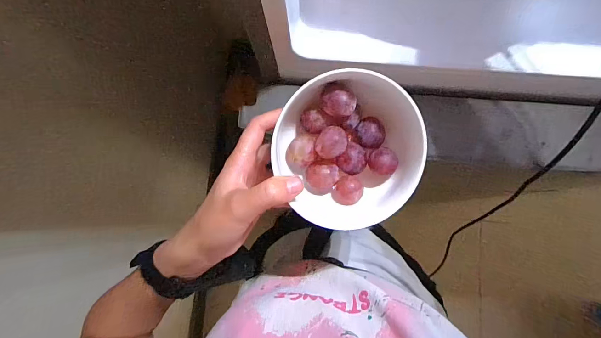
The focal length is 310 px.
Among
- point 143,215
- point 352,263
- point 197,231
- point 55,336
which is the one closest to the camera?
point 197,231

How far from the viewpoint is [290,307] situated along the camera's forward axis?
10.89 inches

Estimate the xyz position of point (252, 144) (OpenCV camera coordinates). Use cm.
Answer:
(-4.1, -2.1, 26.8)

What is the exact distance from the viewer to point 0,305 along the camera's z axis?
463 mm

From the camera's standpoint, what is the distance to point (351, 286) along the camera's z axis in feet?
0.97

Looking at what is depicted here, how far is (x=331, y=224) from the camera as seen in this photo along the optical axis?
243 millimetres

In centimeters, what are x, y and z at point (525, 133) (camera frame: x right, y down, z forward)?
(23.7, -3.7, 32.8)

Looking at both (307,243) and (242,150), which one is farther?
(307,243)

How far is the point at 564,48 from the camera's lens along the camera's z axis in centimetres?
28.1

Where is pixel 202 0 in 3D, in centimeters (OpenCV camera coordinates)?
(-19.4, -33.3, 61.7)

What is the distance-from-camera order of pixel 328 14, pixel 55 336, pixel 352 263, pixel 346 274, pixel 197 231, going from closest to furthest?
1. pixel 197 231
2. pixel 346 274
3. pixel 328 14
4. pixel 352 263
5. pixel 55 336

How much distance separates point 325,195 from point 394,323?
0.12 m

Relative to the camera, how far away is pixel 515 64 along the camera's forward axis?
0.963ft

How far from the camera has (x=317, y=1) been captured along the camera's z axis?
0.34 metres

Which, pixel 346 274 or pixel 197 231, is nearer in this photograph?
pixel 197 231

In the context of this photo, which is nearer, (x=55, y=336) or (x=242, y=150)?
(x=242, y=150)

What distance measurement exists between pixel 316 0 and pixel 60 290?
2.062 feet

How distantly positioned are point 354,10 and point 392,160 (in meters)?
0.20

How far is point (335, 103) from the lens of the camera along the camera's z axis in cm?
24.4

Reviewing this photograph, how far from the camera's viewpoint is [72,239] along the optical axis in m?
0.57

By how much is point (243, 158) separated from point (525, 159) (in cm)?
29.2

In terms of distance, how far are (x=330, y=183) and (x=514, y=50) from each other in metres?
0.23

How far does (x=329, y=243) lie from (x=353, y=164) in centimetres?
19.8
